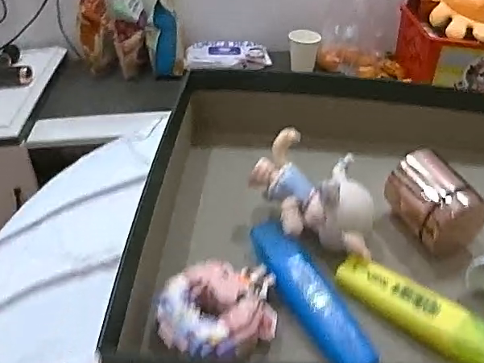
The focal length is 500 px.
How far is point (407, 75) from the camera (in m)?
1.13
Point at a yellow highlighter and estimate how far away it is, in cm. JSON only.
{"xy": [419, 314], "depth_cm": 25.1}
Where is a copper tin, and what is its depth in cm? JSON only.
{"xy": [435, 201], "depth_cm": 27.9}
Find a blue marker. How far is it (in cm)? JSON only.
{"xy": [314, 298], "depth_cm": 25.5}
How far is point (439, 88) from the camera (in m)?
0.35
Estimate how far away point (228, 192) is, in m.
0.33
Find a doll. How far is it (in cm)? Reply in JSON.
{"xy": [318, 197], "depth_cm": 27.8}
